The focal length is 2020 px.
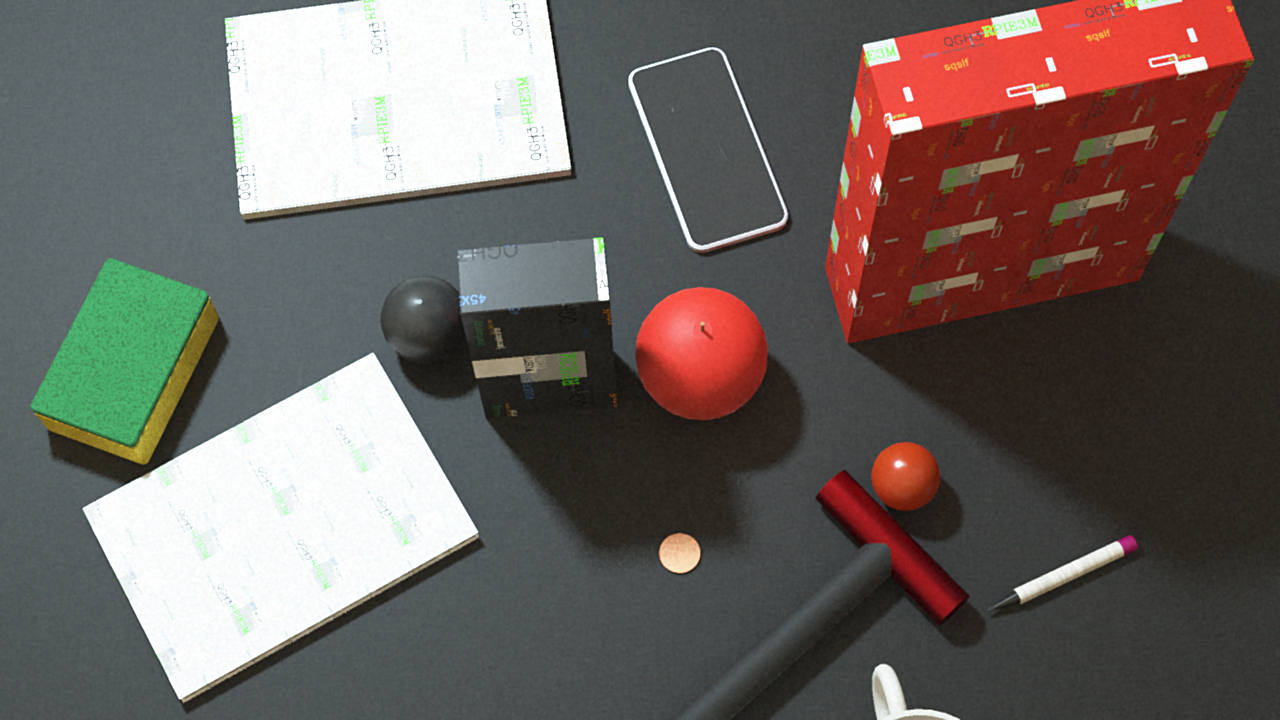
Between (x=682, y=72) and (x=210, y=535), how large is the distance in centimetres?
44.8

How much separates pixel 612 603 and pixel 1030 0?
0.525 m

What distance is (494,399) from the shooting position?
1.283m

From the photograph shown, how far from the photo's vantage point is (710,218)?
135.6cm

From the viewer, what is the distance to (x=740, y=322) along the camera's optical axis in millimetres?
1259

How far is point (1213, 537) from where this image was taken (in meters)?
1.276

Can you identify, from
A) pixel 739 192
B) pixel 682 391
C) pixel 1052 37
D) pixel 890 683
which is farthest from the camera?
pixel 739 192

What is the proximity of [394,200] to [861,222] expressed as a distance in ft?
1.144

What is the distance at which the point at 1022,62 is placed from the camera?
3.537ft

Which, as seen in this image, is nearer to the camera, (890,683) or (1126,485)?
(890,683)

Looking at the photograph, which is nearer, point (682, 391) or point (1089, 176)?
point (1089, 176)

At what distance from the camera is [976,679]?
48.99 inches

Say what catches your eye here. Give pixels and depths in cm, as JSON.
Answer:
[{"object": "box", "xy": [1023, 156], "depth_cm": 112.5}, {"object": "phone", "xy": [707, 150], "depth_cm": 137.5}]

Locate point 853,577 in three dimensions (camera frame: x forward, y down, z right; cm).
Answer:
(124.3, 13.4, 13.1)

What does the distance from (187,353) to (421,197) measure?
0.191 m

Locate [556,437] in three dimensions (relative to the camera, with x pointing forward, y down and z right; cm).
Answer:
(130.7, 5.0, -5.4)

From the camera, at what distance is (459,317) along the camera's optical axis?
129.4cm

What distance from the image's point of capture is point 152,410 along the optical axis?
128.0 centimetres
